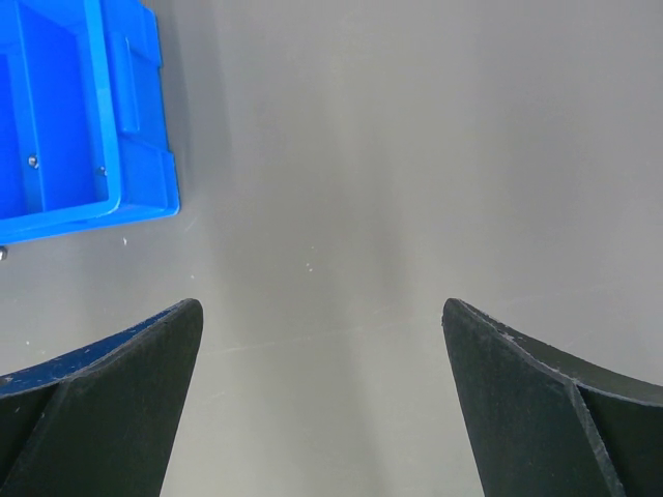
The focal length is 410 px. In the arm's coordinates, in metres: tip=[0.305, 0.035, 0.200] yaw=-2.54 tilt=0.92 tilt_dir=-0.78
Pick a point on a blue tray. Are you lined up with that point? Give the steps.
Blue tray: pixel (88, 163)
Spot straight below the gripper: (376, 284)
Error right in the image ≈ -0.268 m
Error up in the image ≈ 0.108 m
Image right, in the arm's axes = (cos(yaw), sin(yaw)) = (cos(-2.54), sin(-2.54)) = (-0.824, -0.566)
Image up, in the arm's axes = (-sin(yaw), cos(yaw)) = (0.566, -0.824)
Move = error right · image right + error up · image up = -0.268 · (-0.824, -0.566) + 0.108 · (0.566, -0.824) = (0.282, 0.063) m
Goal = tip + move = (0.305, 0.035) + (0.282, 0.063) = (0.587, 0.098) m
Distance to move = √(0.282² + 0.063²) = 0.289 m
Lined up (within 0.02 m)? 0.289 ≥ 0.02, so no
